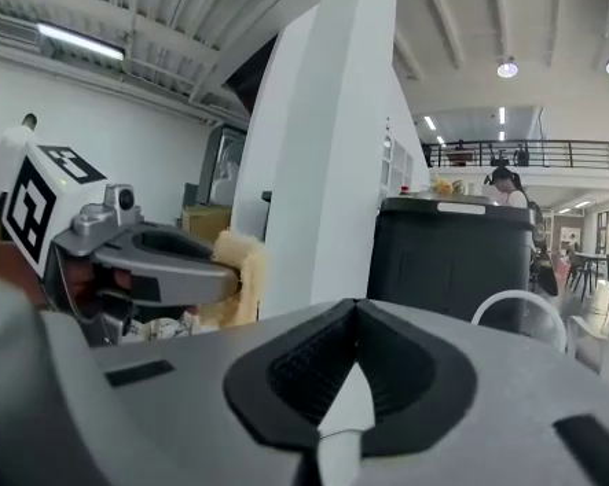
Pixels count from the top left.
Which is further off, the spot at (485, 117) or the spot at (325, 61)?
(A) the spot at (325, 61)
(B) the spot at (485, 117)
(B)
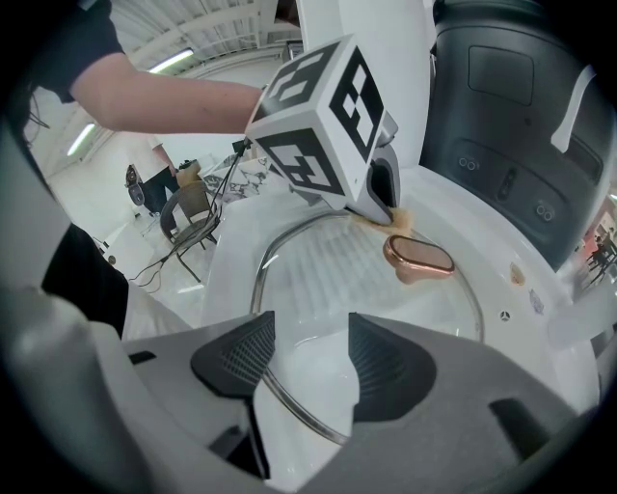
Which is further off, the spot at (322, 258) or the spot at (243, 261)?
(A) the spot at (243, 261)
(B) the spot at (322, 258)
(B)
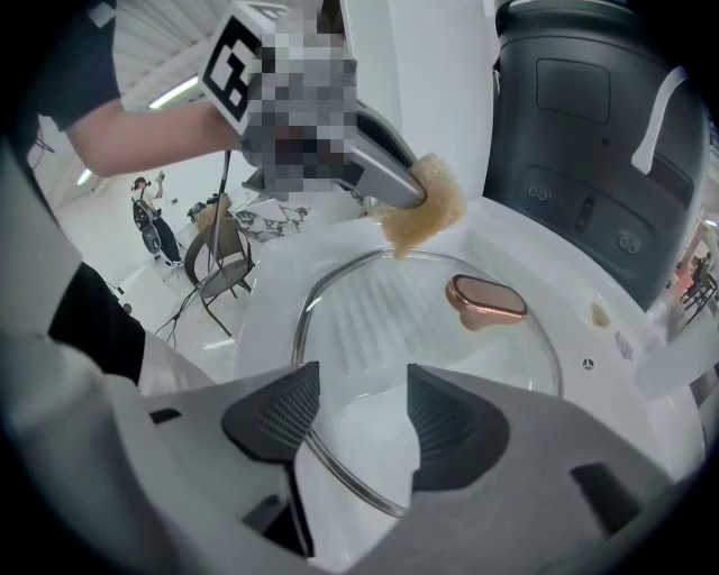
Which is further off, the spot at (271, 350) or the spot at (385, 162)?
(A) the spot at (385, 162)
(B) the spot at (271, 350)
(B)
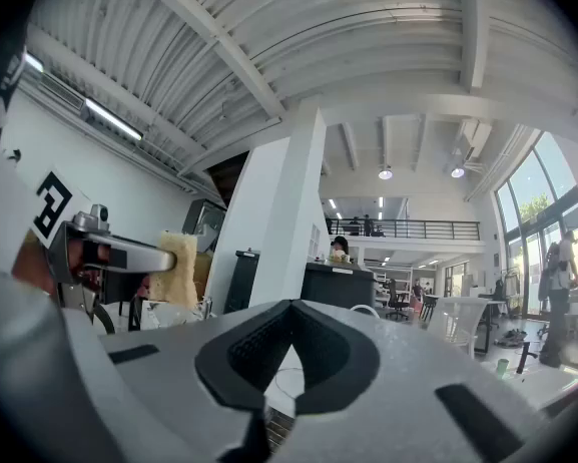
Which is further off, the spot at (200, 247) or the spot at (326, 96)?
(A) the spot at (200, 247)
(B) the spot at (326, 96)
(A)
